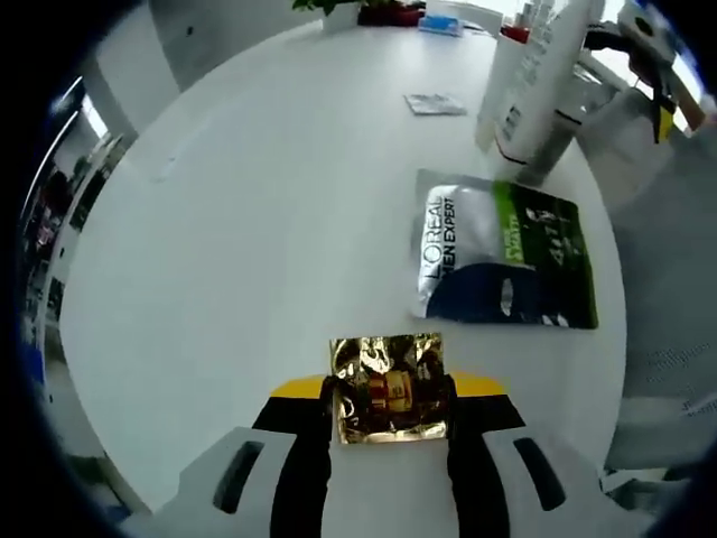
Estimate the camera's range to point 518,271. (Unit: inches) 5.5 in
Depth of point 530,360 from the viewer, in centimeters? 12.3 cm
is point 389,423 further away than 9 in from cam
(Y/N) N
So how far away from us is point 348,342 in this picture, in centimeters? 12.4 cm
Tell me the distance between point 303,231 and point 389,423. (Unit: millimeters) 133 mm
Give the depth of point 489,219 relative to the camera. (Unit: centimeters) 15.6 cm
